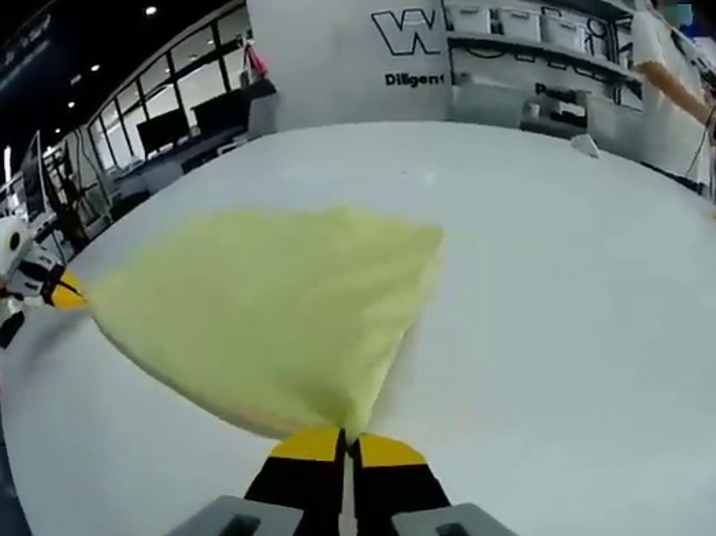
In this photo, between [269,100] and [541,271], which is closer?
[541,271]

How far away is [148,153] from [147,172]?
0.488m

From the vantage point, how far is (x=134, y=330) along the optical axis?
7.83 inches

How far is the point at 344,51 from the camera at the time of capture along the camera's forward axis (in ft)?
6.733

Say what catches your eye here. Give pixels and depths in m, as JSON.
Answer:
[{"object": "garment", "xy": [266, 300], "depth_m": 0.205}]

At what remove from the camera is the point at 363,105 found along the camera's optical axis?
7.717 ft

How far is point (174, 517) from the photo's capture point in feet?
0.272

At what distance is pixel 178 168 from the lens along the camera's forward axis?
1.835 metres

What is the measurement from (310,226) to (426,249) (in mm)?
119

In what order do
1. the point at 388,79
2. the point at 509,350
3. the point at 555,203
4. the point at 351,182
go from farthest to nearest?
1. the point at 388,79
2. the point at 351,182
3. the point at 555,203
4. the point at 509,350

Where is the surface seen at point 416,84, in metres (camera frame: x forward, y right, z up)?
(2.117, 0.522, 1.614)

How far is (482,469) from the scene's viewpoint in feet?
0.327

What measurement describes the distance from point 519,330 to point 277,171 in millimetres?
497

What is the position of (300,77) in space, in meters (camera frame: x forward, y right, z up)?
(2.247, -0.501, 1.809)

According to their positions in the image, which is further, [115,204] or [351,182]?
[115,204]

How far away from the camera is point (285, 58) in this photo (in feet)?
6.964

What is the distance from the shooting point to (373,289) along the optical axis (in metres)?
0.198

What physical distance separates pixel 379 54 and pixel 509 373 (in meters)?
2.708
